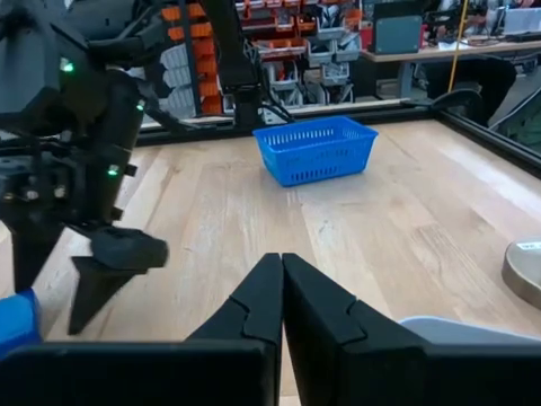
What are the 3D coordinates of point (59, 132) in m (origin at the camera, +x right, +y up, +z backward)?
(-0.152, 0.051, -0.253)

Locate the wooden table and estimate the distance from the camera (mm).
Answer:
(221, 214), 455 mm

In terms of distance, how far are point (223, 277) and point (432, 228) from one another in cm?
22.5

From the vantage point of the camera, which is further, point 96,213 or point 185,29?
point 185,29

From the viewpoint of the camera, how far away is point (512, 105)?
315.7 centimetres

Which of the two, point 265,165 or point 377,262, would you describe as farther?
point 265,165

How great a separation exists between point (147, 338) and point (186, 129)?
0.53 metres

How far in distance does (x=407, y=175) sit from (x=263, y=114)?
341mm

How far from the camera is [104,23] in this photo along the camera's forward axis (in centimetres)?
27.9

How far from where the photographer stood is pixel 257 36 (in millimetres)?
2425

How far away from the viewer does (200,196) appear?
50.6 centimetres

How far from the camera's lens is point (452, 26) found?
258.2 centimetres

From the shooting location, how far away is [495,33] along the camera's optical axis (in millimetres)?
2643

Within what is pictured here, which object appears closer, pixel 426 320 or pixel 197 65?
pixel 426 320

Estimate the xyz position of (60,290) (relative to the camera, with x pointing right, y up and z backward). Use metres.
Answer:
(-0.205, -0.085, -0.339)

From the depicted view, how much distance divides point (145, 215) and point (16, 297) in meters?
0.19

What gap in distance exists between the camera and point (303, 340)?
0.08 meters

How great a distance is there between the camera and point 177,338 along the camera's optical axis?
27.9 cm
